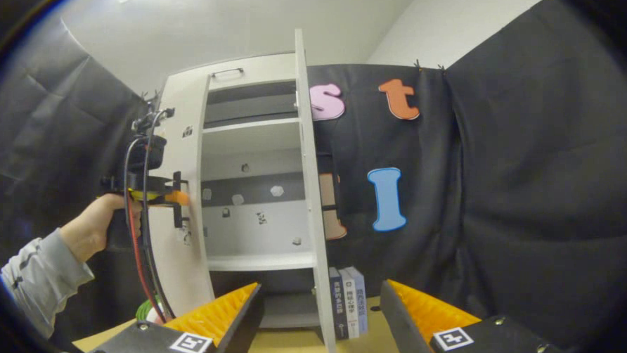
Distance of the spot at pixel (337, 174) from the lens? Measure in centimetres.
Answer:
91.5cm
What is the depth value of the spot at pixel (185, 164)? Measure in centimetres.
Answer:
47.8cm
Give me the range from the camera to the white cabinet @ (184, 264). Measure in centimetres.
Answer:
43.5cm
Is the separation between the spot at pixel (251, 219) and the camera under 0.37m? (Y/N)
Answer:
N
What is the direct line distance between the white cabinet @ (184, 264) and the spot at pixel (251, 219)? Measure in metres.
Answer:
0.387m
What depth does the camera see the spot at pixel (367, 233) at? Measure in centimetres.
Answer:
88.2cm
